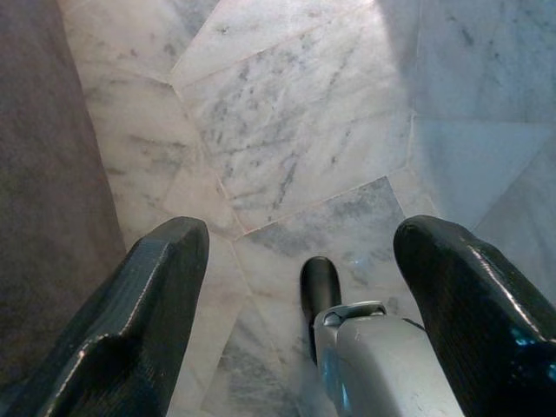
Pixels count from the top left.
When the surface at column 22, row 278 and the surface at column 313, row 206 are compared by distance to the camera, the closer is the surface at column 22, row 278.
Between the surface at column 528, row 55 and the surface at column 307, row 214, the distance is 50.2 cm.
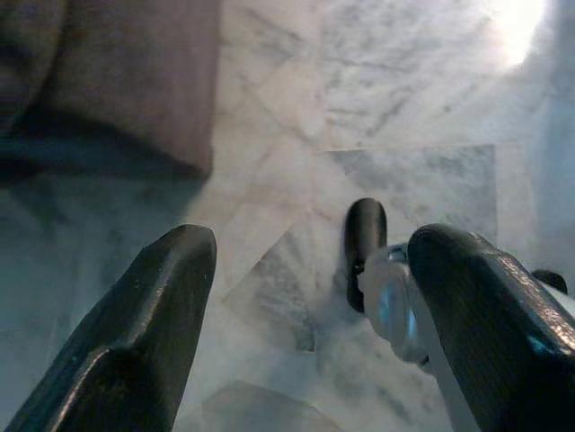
When the surface at column 139, row 140 and the surface at column 519, row 185 are compared by distance to the camera, the closer is the surface at column 139, row 140.
Between the surface at column 243, row 44 and the surface at column 519, row 185, the distance is 54.3 cm.
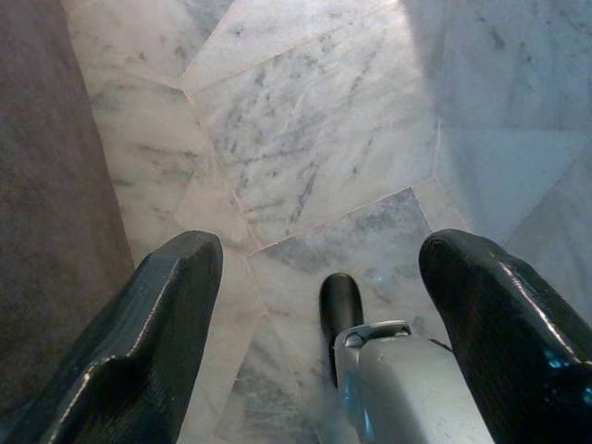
When the surface at column 282, row 265 and the surface at column 104, row 217 are compared by distance to the camera, the closer is the surface at column 104, row 217.
Between the surface at column 86, row 141 and the surface at column 366, row 221, the distance is 45.6 cm.
